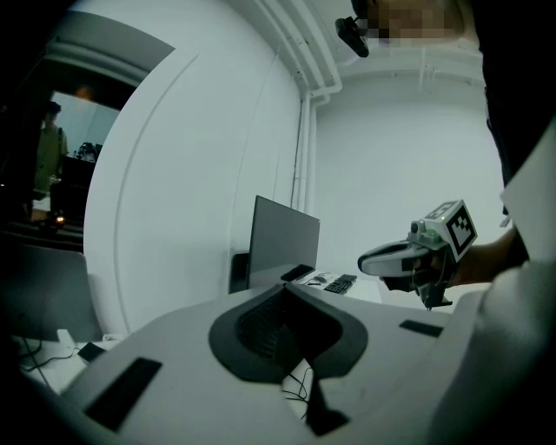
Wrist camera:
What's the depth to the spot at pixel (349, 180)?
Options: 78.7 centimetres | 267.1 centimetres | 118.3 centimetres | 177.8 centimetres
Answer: 118.3 centimetres
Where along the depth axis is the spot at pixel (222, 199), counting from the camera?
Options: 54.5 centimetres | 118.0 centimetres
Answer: 54.5 centimetres
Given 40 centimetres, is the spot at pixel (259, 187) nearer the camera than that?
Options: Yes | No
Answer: No
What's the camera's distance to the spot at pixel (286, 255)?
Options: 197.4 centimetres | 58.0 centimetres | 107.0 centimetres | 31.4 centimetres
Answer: 58.0 centimetres
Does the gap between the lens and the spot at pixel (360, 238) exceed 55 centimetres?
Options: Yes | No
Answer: Yes
